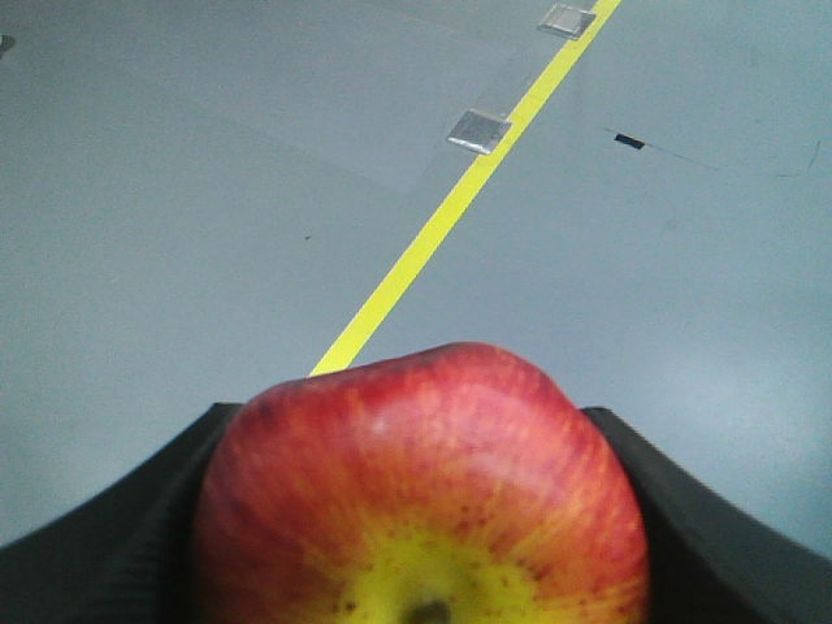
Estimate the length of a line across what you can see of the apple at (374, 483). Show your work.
Real span ≈ 6.2 cm
Opposite edges: (203, 483), (628, 483)
Span in pixels = 628 - 203 = 425 px
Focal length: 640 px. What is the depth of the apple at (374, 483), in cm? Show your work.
Distance = focal length × real span / span in pixels = 640 × 6.2 / 425 = 9.3 cm
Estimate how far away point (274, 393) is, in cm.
10.0
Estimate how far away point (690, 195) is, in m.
1.362
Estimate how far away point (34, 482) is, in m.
1.199
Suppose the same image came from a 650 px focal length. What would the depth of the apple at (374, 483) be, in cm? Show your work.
Distance = focal length × real span / span in pixels = 650 × 6.2 / 425 = 9.5 cm
